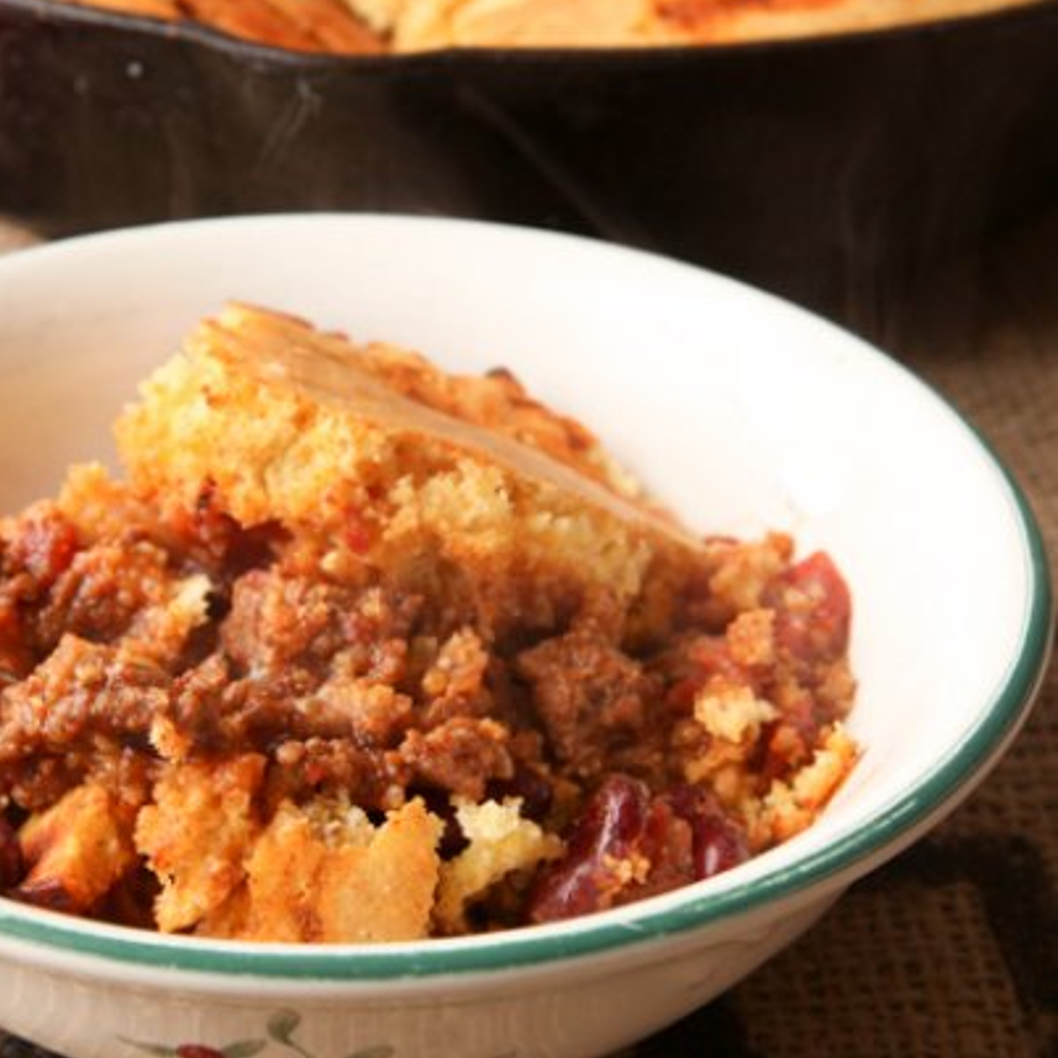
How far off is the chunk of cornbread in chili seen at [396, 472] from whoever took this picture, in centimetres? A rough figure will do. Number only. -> 33
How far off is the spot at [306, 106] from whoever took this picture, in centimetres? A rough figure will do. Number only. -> 41
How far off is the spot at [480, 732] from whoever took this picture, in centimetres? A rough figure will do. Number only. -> 31
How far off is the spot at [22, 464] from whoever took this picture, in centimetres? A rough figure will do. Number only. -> 37
